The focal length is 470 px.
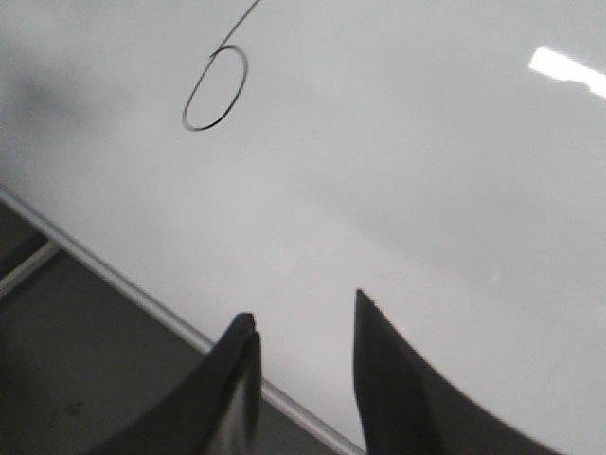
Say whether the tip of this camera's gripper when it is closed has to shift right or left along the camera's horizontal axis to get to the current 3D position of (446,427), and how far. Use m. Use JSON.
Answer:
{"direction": "right", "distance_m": 0.017}

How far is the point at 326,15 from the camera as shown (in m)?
0.33

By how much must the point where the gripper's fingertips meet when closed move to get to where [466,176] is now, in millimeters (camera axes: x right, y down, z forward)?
(105, -58, 189)

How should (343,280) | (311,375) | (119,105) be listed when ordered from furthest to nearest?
(119,105) → (311,375) → (343,280)

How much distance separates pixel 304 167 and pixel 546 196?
0.17 m

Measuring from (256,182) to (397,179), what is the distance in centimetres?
11.8

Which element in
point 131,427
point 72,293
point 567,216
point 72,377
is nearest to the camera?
point 131,427

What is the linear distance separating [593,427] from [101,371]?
3.507 feet

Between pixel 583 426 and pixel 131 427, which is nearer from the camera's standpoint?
pixel 131 427

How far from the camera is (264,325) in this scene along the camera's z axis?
0.41 metres

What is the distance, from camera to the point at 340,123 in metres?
0.34

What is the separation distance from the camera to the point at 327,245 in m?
0.36

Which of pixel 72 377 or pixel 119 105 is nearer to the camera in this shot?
pixel 119 105

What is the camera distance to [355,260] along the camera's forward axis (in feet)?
1.16

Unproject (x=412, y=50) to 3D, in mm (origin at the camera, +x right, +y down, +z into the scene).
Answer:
(74, -108, 307)

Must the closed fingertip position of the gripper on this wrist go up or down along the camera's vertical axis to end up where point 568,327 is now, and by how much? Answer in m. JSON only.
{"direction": "down", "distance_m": 0.037}

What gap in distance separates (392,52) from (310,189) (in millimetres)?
113

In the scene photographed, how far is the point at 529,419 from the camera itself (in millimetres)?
314

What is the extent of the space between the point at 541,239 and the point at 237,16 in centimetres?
26.9

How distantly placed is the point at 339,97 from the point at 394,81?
1.61 inches

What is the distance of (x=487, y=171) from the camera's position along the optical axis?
0.30 m

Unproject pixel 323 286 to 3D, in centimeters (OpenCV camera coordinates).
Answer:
(1.9, 5.6, 37.0)

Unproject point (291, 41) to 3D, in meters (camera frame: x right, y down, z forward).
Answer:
(-0.007, -0.129, 0.346)

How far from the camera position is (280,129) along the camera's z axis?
362 mm

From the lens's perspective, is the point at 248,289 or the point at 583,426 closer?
the point at 583,426

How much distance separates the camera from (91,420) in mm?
1050

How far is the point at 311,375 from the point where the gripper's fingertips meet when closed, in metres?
0.30
